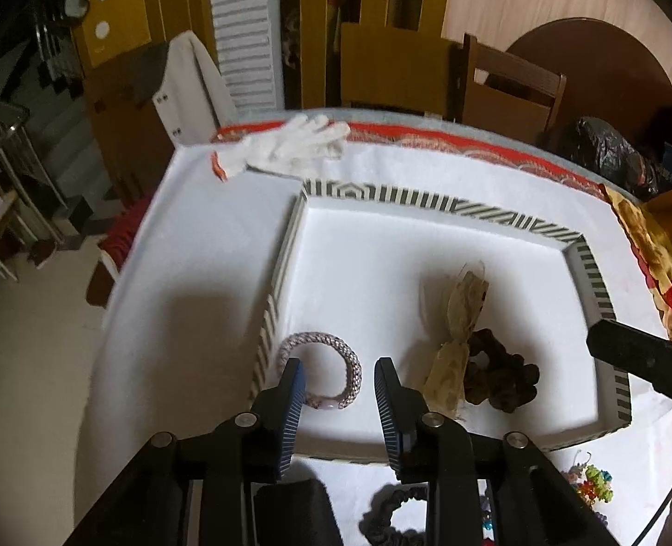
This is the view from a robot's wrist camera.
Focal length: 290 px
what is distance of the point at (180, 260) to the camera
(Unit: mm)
Roughly 252 millimeters.

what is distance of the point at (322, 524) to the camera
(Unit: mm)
Roughly 116 millimeters.

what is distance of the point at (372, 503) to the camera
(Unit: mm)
Roughly 142 millimeters.

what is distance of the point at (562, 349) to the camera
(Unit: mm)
Roughly 202 millimeters.

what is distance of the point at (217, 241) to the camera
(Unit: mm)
Roughly 265 millimeters.

